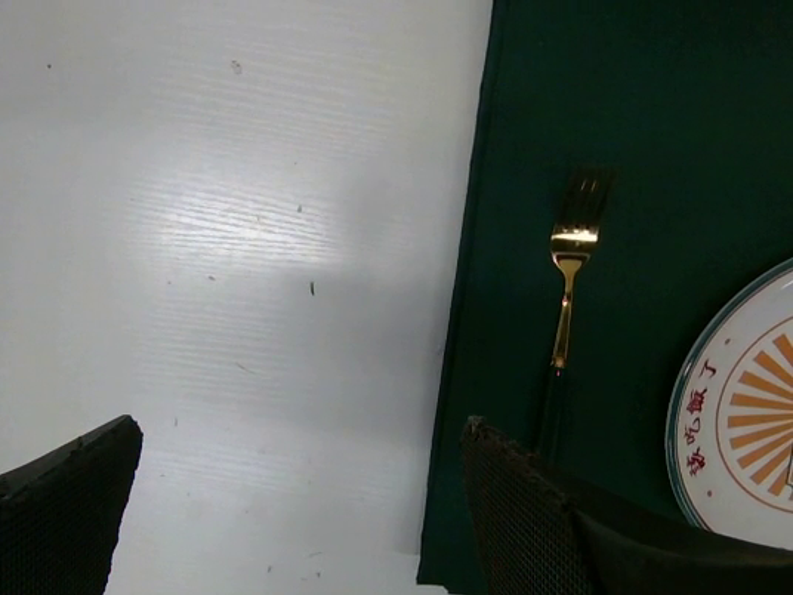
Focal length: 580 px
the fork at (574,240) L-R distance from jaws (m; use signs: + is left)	-0.143
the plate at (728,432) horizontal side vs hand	right
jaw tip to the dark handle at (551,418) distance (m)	0.232
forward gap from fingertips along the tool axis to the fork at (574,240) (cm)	16.9
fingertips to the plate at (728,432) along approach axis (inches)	3.8
